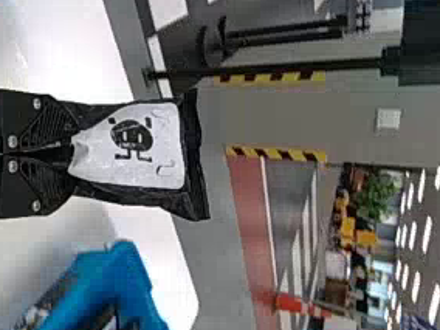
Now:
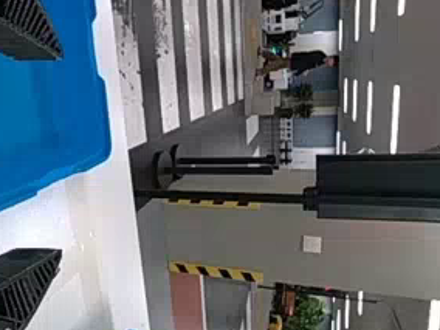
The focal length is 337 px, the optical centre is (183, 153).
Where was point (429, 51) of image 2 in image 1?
out of view
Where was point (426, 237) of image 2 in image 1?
out of view
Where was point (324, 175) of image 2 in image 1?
[412, 28]
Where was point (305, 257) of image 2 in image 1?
[380, 135]
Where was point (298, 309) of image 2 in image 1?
[367, 184]
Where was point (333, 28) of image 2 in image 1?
out of view
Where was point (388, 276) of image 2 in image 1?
out of view
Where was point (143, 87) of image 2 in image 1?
out of view
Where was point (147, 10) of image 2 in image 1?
out of view
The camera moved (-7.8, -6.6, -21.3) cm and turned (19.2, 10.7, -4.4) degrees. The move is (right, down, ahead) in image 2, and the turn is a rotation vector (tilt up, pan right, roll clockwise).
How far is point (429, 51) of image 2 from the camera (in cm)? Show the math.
In image 1: out of view, so can't triangulate
Depth ≈ 427.9 cm
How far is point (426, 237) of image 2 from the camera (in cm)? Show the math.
In image 1: out of view, so can't triangulate
Depth ≈ 218.6 cm
